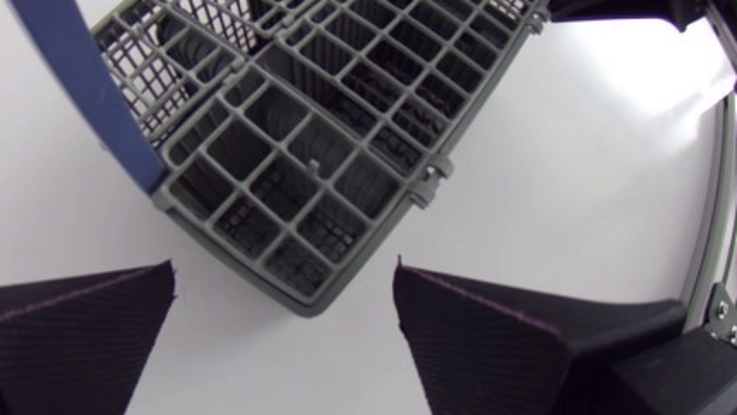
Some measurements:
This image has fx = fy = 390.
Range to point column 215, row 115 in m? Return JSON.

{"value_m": 0.121}

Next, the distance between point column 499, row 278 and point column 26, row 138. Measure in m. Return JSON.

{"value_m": 0.371}

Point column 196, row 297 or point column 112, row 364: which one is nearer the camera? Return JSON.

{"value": "point column 112, row 364"}

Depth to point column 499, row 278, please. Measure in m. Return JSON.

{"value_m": 0.243}

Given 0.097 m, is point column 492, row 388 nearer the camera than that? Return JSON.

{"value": true}

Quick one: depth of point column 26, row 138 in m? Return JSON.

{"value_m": 0.218}

